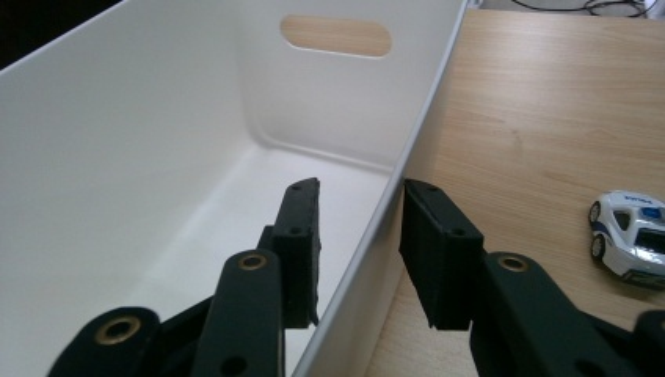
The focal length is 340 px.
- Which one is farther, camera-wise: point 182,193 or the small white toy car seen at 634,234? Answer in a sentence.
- That's point 182,193.
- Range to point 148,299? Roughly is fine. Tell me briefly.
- 22cm.
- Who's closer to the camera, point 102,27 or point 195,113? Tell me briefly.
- Should be point 102,27.
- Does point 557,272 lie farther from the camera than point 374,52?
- no
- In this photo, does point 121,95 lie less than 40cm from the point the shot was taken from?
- yes
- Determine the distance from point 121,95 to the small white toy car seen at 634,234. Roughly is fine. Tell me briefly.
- Looks like 31cm.
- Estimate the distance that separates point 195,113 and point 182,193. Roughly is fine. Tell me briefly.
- Just about 6cm.
